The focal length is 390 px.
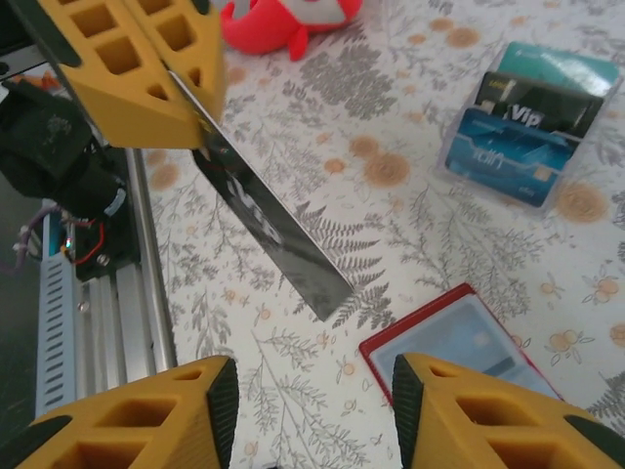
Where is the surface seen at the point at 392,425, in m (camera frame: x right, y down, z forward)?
(0.057, 0.140, 0.279)

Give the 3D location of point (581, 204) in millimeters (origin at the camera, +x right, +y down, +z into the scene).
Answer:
(232, -25, 331)

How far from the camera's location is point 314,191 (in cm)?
40.4

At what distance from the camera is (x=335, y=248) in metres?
0.364

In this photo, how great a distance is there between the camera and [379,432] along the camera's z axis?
0.915ft

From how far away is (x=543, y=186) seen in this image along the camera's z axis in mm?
321

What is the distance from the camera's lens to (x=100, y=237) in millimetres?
423

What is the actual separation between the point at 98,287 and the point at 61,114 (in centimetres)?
17.5

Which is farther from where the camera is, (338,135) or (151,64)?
(338,135)

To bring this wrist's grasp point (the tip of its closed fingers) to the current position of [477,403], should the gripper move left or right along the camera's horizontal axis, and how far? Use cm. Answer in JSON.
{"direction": "right", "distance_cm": 3.0}

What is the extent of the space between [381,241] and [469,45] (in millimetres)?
289

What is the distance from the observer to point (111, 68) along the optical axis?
0.118 metres

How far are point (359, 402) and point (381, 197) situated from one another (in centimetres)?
18.9

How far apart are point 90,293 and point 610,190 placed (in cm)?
50.8

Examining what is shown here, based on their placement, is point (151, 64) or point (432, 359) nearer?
point (432, 359)

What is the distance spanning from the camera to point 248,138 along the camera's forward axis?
0.470 meters

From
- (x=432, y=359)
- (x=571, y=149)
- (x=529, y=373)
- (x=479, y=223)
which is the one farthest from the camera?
(x=479, y=223)

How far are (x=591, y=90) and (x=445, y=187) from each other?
13.7cm

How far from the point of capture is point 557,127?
12.74 inches

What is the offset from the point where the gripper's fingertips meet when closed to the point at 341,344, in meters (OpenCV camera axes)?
(0.022, 0.057, 0.224)

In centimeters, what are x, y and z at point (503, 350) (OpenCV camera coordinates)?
(13.9, 8.6, 28.1)

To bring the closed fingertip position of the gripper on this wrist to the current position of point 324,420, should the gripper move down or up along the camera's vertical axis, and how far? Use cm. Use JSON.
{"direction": "down", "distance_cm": 10.8}

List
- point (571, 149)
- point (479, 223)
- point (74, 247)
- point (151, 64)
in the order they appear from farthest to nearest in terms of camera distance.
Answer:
point (74, 247) > point (479, 223) > point (571, 149) > point (151, 64)

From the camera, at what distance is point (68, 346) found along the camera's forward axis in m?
0.375

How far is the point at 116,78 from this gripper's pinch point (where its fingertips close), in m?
0.100

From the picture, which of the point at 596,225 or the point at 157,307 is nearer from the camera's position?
the point at 596,225

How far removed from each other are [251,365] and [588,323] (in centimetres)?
26.4
